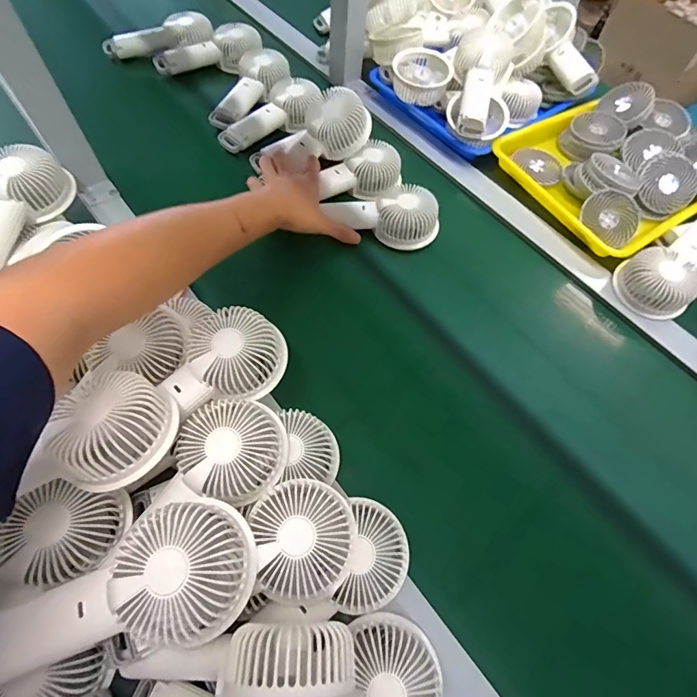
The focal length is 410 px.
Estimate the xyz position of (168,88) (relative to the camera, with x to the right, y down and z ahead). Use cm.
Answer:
(-31.1, -44.9, 70.3)

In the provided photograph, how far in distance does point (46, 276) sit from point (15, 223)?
11.06 inches

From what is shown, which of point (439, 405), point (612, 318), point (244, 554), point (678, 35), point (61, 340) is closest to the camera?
point (61, 340)

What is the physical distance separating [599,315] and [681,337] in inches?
3.67

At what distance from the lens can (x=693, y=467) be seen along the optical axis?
0.438 m

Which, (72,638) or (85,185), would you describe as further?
(85,185)

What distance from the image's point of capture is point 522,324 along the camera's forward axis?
0.537m

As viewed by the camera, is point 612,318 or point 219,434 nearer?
point 219,434

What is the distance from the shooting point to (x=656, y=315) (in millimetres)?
509

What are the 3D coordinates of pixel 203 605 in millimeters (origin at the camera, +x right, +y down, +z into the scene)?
(-87, 155, 245)

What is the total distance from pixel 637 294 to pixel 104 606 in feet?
1.992

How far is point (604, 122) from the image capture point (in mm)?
615

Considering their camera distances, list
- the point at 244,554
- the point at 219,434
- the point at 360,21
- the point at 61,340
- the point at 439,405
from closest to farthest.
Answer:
the point at 61,340, the point at 244,554, the point at 219,434, the point at 439,405, the point at 360,21

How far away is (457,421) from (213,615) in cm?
29.3

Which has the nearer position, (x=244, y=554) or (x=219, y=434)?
(x=244, y=554)

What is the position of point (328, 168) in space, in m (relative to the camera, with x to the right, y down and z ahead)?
(-0.028, -0.246, 0.555)

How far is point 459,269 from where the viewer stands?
55.3 cm

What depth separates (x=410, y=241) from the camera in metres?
0.536

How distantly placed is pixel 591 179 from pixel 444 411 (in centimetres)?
39.3

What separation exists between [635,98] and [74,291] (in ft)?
2.598

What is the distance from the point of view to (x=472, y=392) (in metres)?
0.467

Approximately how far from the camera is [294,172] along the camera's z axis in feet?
1.647

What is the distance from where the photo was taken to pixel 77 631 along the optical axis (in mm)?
245
